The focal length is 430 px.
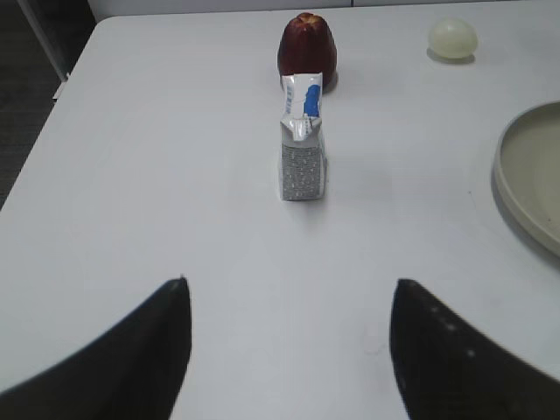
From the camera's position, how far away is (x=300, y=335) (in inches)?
13.50

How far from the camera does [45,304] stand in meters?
0.358

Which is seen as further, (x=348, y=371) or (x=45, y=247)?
(x=45, y=247)

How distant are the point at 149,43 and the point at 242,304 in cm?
41.3

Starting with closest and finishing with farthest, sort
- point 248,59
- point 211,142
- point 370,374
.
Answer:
point 370,374
point 211,142
point 248,59

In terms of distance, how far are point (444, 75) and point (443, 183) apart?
18.7 cm

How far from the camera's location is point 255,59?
57.6cm

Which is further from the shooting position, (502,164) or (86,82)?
(86,82)

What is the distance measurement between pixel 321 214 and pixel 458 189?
14.3 cm

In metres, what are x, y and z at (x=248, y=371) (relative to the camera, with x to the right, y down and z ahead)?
(-0.026, 0.131, 0.326)

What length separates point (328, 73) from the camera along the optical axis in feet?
1.702

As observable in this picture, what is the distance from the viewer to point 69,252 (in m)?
0.389

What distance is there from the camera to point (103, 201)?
1.395ft

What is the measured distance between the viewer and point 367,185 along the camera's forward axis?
0.440 meters

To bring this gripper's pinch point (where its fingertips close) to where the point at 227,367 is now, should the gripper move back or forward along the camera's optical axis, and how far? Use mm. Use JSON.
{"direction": "forward", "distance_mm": 208}

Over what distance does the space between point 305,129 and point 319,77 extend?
58 mm

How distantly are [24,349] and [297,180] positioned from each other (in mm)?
260

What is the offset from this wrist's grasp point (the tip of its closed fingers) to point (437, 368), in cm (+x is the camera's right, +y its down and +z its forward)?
(2.9, 0.3, -3.1)

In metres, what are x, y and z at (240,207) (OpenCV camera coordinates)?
(-0.042, 0.010, 0.422)

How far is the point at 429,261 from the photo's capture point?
384mm

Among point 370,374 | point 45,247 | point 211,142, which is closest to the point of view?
point 370,374

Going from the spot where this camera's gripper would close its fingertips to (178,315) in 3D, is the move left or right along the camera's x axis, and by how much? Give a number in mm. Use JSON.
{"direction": "left", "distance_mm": 28}

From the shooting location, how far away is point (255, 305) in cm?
35.9

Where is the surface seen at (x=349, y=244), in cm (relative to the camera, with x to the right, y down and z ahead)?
(6.2, 4.3, 39.6)

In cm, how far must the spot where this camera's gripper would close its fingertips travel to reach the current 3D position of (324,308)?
24.6

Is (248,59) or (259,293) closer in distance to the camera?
(259,293)

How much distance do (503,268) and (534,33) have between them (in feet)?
1.362
